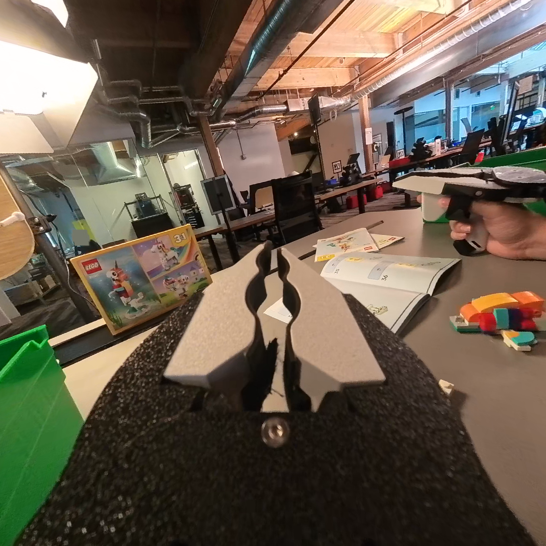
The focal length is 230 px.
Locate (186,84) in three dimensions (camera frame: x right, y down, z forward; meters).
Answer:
(-1.601, -3.512, 4.264)

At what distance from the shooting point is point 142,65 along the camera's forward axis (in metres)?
3.583

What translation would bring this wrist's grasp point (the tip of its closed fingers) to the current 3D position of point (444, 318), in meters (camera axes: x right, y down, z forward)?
(0.174, 0.062, 0.081)

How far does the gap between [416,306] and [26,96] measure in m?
0.720

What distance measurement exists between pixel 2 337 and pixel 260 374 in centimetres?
468.0

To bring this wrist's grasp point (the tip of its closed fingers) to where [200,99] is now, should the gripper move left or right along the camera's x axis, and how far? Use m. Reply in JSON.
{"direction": "left", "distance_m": 1.381}

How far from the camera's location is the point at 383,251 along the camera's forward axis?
444 mm

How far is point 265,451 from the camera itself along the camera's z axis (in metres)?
0.047

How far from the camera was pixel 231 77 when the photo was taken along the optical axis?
3872 mm

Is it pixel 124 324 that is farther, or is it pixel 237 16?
pixel 237 16

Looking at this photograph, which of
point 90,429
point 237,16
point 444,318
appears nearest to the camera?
point 90,429

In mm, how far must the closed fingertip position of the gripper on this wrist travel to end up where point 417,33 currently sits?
7633

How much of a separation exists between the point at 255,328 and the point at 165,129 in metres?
5.964

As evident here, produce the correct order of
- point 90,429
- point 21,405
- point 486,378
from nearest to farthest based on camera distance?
point 90,429 → point 21,405 → point 486,378

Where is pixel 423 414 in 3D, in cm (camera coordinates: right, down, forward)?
(3.7, 3.5, 5.7)

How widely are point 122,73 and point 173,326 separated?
17.254 ft

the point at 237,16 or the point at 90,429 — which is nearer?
the point at 90,429

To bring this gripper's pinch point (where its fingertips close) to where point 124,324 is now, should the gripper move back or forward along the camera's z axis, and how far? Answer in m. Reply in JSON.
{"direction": "forward", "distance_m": 0.244}

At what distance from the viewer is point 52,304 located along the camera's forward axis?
4177 millimetres

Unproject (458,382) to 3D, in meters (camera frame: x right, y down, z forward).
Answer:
(0.136, 0.080, 0.168)

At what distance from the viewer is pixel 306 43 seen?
409.5 centimetres

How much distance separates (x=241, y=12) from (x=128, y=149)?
11.904 ft

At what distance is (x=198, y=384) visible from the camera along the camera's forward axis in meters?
0.063

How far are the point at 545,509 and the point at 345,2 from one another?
18.324 feet

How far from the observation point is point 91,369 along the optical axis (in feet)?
1.026

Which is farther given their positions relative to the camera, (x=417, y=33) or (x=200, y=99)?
(x=417, y=33)

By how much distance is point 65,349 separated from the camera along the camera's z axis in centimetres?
39.3
